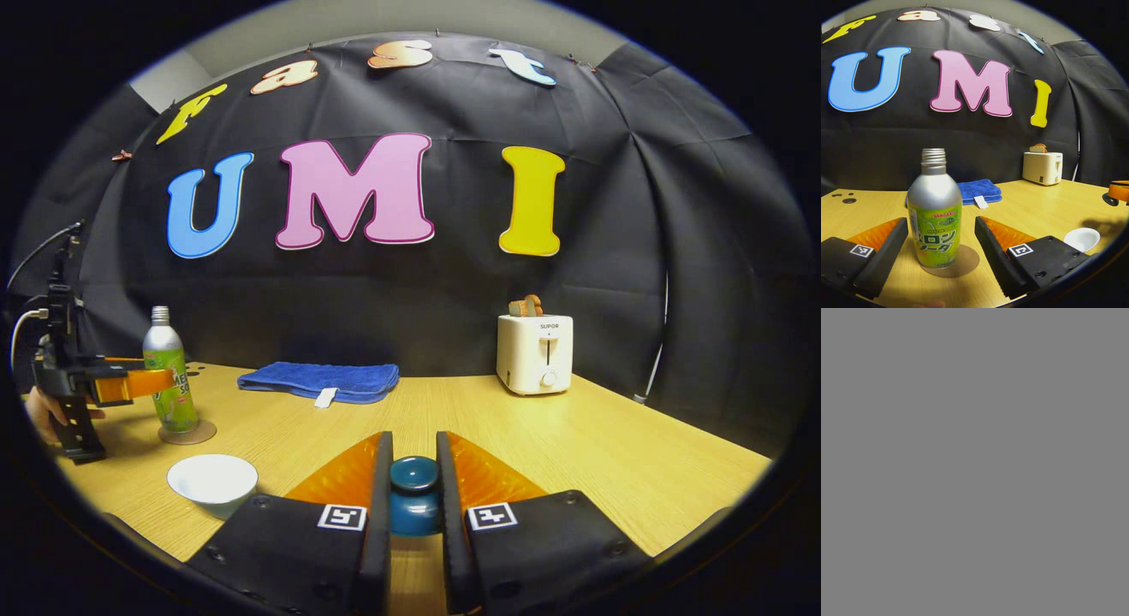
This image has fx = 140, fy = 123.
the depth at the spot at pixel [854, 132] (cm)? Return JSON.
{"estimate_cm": 33}
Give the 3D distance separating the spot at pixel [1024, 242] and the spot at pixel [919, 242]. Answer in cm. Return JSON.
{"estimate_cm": 11}
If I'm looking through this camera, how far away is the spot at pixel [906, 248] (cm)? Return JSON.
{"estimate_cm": 17}
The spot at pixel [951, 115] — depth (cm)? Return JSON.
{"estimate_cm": 48}
